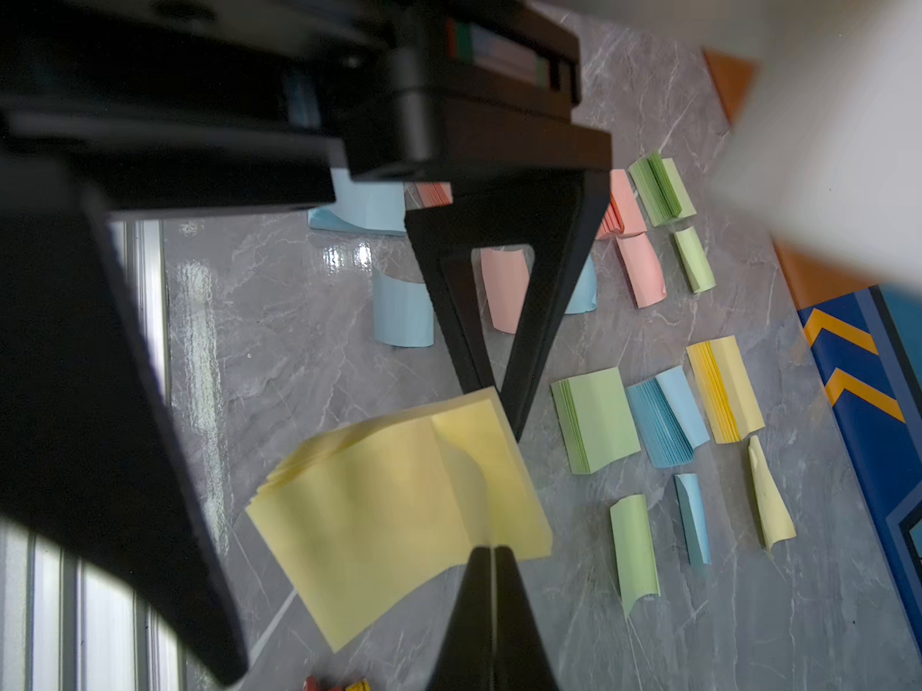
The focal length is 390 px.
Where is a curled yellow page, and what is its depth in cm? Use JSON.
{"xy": [405, 489], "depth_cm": 11.6}
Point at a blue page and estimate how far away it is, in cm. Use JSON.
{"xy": [400, 305], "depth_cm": 32.3}
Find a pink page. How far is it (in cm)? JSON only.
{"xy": [639, 255], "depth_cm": 45.1}
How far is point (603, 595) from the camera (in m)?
0.332
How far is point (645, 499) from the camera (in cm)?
37.1
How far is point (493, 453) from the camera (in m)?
0.112
